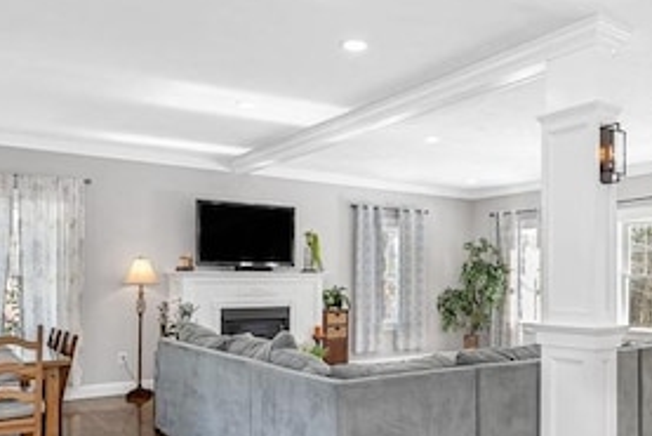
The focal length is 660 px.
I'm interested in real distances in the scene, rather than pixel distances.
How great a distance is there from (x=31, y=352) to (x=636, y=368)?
14.4 ft

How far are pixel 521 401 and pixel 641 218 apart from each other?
499 centimetres

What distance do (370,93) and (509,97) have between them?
1070mm

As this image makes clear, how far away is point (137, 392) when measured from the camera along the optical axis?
6966mm

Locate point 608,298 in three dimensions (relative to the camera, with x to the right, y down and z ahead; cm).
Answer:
(158, 45, 352)

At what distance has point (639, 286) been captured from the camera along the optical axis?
774 centimetres

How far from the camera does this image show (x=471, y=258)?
32.7 feet

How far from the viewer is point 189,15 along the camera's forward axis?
376 centimetres

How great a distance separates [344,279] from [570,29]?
5.84 metres

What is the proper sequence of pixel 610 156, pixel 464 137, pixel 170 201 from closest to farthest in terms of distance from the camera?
pixel 610 156
pixel 464 137
pixel 170 201

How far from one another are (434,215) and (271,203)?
276 cm

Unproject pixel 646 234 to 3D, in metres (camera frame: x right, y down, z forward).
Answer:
(3.93, 0.21, 7.76)

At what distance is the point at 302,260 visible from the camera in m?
8.69

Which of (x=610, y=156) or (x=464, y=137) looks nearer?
(x=610, y=156)

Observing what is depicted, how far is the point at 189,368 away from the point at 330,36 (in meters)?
2.44

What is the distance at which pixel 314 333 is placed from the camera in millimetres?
8142

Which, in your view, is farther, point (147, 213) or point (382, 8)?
point (147, 213)

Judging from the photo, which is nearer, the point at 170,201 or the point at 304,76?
the point at 304,76

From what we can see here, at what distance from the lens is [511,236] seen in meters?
9.54

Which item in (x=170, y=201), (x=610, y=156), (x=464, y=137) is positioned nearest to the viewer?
(x=610, y=156)

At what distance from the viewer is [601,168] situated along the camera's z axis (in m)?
3.52

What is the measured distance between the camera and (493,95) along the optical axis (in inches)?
196

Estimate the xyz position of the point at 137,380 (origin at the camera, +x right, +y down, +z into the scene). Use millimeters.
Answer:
(-2013, 1795, 7282)
